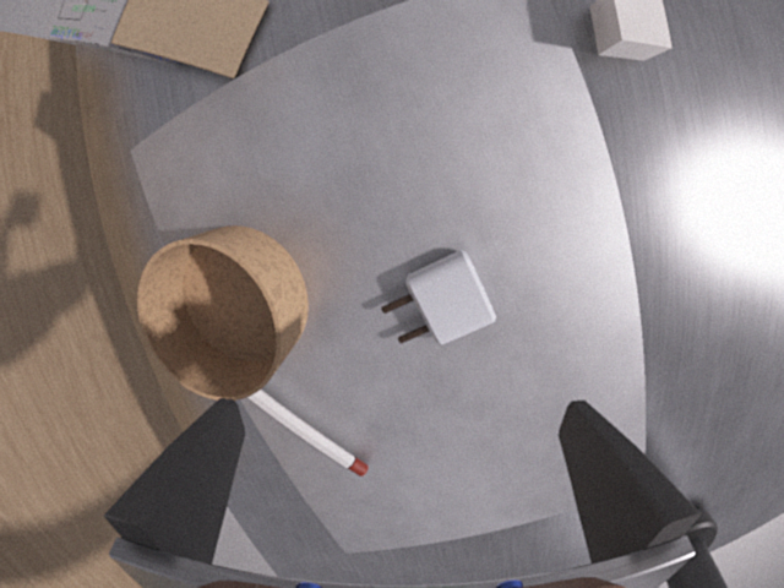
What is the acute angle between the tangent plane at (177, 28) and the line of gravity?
39 degrees

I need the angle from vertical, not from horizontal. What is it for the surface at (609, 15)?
0 degrees

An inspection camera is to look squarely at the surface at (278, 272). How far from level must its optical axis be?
1 degree

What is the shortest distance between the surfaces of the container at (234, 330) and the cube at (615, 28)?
20.0 centimetres

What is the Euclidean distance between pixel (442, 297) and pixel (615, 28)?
16.0 centimetres

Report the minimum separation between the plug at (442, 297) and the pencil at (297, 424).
8.7 centimetres

